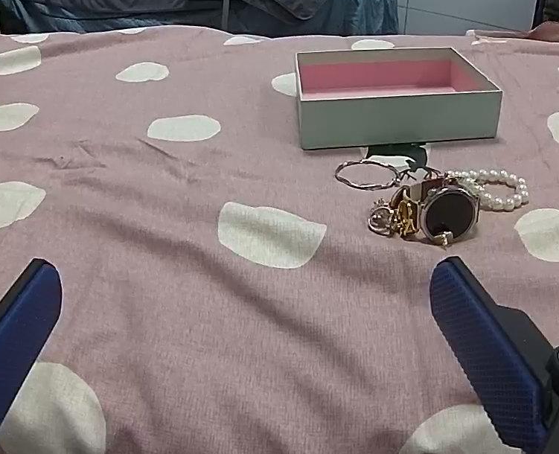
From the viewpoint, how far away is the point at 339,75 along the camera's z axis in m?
0.523

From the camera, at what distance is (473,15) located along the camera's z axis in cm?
141.0

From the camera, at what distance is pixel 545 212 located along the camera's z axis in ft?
1.002

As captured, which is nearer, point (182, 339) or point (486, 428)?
point (486, 428)

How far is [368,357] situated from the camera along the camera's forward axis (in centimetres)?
22.3

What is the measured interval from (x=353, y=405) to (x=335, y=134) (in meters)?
0.267

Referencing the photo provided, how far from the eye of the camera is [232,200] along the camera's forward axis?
32.9 cm

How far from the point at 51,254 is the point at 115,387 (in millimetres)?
106

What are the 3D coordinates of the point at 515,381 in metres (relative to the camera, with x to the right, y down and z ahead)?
(0.044, 0.031, 0.074)

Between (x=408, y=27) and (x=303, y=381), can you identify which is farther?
(x=408, y=27)

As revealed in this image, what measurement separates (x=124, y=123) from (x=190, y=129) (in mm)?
70

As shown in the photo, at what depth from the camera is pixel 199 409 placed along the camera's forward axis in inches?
8.14

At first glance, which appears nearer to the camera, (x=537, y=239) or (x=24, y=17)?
(x=537, y=239)

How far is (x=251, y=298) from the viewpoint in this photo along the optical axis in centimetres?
25.4

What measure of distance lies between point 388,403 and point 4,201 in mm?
290

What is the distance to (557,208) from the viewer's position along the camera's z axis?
0.310 m

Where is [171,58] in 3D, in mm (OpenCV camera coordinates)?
(-152, -234, 598)
